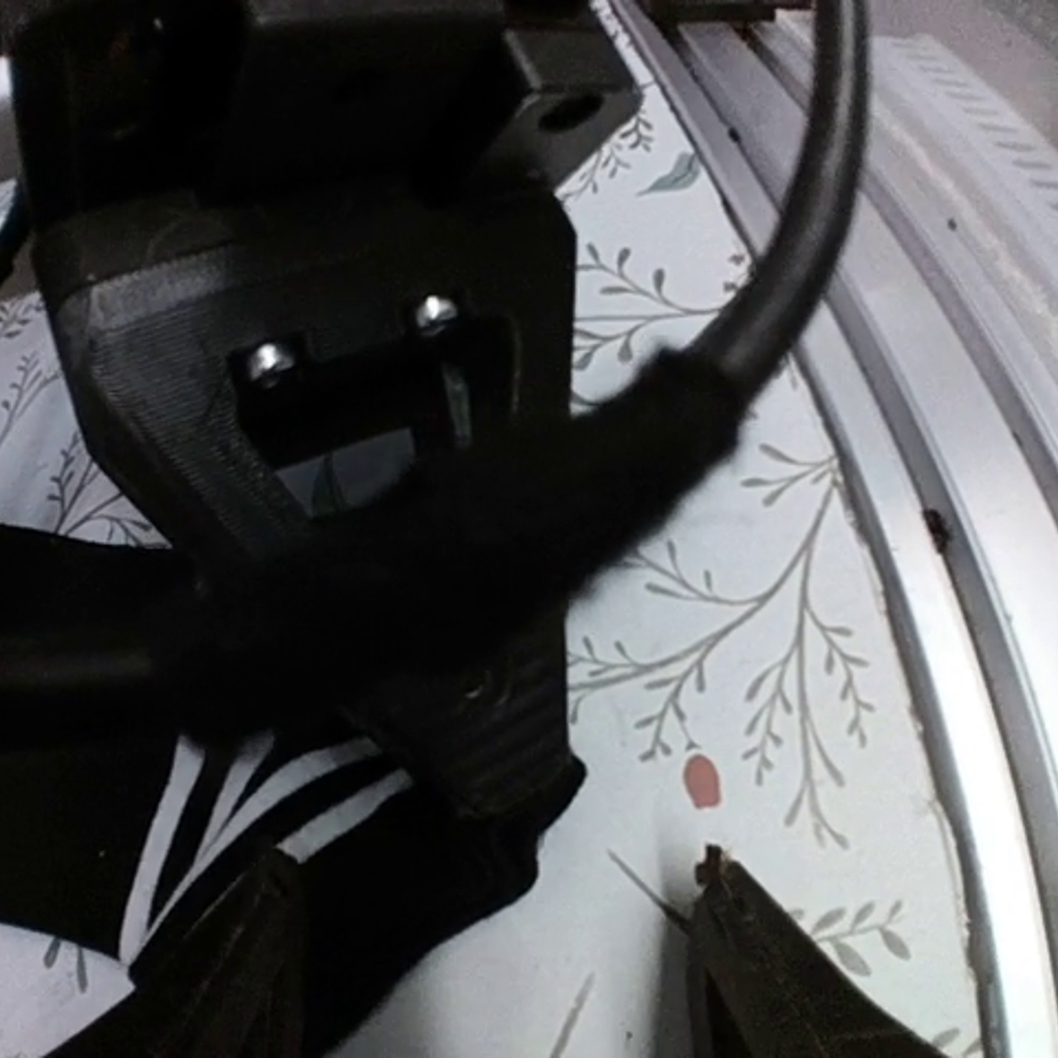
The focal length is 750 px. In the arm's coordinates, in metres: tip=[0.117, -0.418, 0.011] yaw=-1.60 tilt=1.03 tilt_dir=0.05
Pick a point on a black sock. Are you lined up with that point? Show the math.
Black sock: at (236, 812)
Spot straight below the gripper: (498, 900)
Offset right in the image ≈ -0.042 m
Offset up in the image ≈ 0.012 m
Image right, in the arm's axes = (cos(yaw), sin(yaw)) = (cos(-1.60), sin(-1.60)) = (-0.029, -1.000)
Image up, in the arm's axes = (-sin(yaw), cos(yaw)) = (1.000, -0.029)
Move = offset right × image right + offset up × image up = -0.042 × (-0.029, -1.000) + 0.012 × (1.000, -0.029) = (0.013, 0.042) m
Goal = tip + move = (0.117, -0.418) + (0.013, 0.042) = (0.130, -0.376) m
Distance to move = √(0.013² + 0.042²) = 0.044 m
Lined up (within 0.02 m)? 0.044 ≥ 0.02, so no
